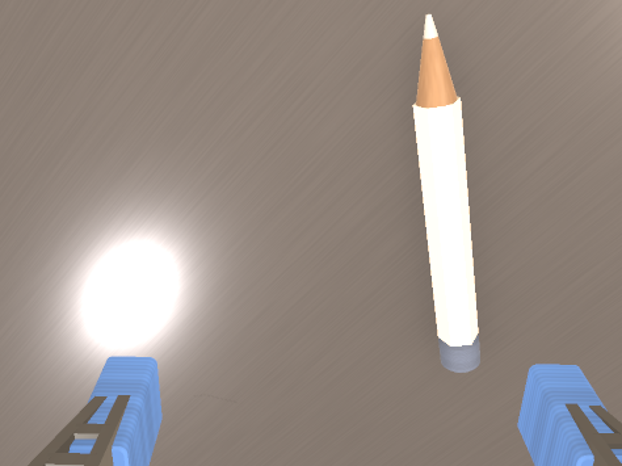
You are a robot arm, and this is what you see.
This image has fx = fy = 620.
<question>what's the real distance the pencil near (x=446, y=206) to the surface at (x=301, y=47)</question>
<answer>4.9 centimeters</answer>
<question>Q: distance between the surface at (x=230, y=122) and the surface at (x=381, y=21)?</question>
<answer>4.2 centimeters</answer>
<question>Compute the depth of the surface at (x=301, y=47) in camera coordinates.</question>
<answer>13.9 centimeters</answer>
